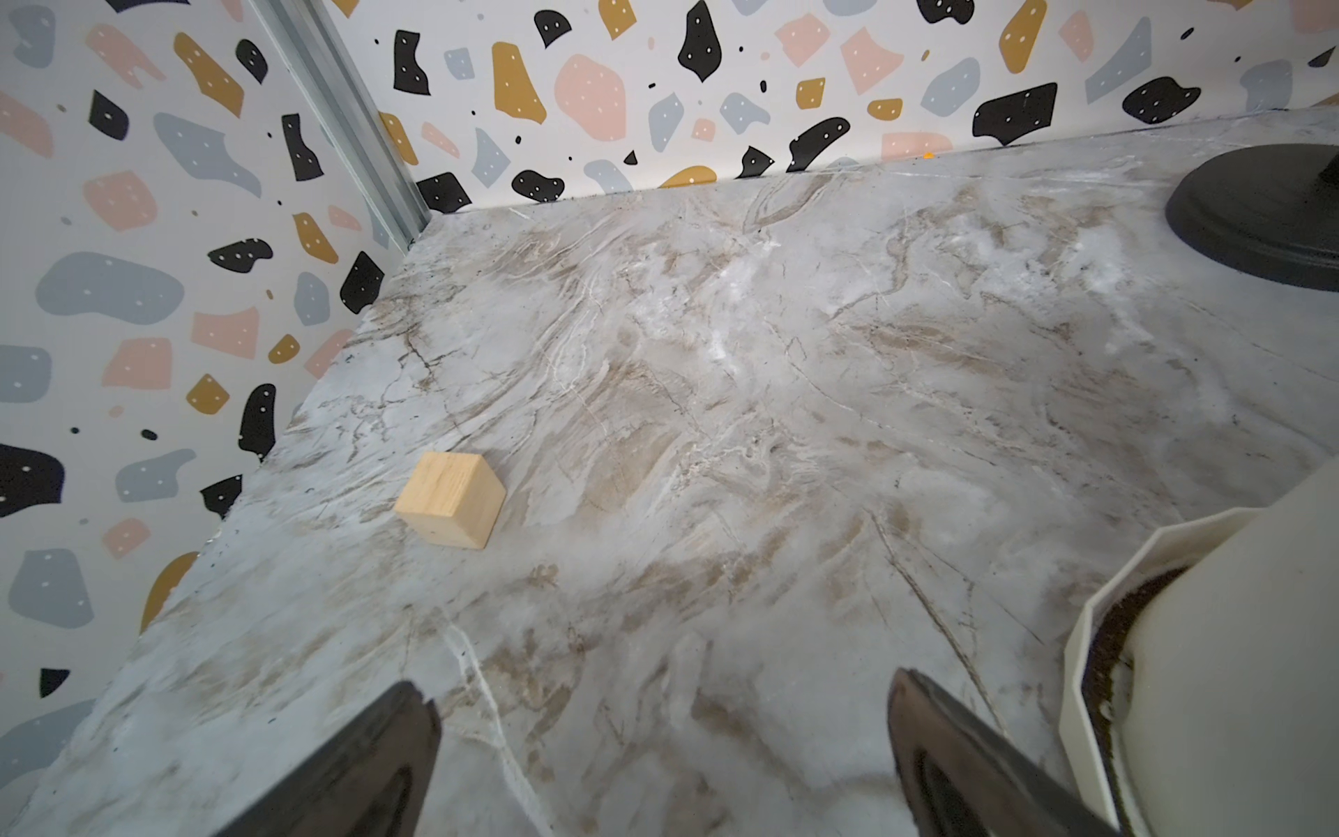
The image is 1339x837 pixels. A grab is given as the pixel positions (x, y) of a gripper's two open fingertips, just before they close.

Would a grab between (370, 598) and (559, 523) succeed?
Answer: No

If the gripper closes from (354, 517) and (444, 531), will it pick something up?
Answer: No

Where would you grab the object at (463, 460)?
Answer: [[375, 544], [549, 476]]

